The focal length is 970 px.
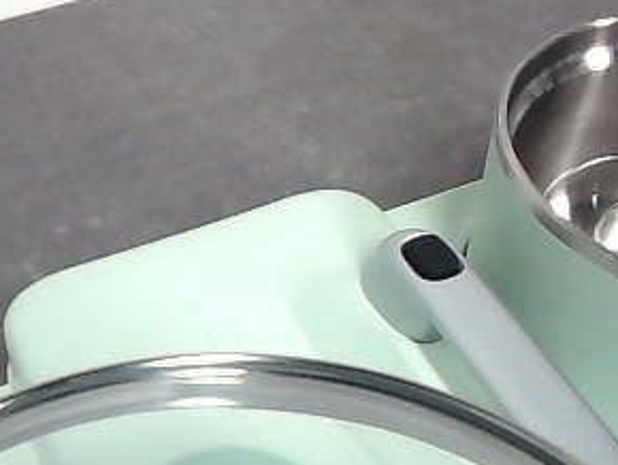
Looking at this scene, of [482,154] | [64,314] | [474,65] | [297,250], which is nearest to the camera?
[64,314]

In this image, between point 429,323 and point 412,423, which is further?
point 429,323

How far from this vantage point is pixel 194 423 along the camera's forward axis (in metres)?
0.181

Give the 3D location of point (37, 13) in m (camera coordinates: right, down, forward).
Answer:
(-0.183, -0.146, 0.658)

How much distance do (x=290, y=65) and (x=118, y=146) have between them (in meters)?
0.128

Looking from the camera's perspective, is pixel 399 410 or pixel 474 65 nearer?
pixel 399 410

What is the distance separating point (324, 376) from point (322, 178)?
0.373 metres

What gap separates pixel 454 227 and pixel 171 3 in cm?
31.8

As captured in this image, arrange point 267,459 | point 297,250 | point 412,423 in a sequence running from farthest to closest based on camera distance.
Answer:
point 297,250, point 412,423, point 267,459

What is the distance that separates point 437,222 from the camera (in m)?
0.439

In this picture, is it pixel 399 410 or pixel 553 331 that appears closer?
pixel 399 410

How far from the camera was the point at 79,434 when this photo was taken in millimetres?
173

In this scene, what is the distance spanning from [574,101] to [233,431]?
265 mm

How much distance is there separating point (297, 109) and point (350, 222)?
20.0 cm

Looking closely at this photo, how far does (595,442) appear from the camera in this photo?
0.288 m

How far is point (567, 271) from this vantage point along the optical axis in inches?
13.21

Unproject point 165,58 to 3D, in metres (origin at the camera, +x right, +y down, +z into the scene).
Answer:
(-0.092, -0.110, 0.624)

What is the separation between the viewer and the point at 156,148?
1.849 feet

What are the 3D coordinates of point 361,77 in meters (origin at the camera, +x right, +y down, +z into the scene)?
(0.032, -0.095, 0.618)

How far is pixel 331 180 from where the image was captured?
551mm

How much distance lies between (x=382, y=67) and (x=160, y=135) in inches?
5.88

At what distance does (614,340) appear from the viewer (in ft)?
1.103

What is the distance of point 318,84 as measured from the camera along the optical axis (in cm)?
61.1
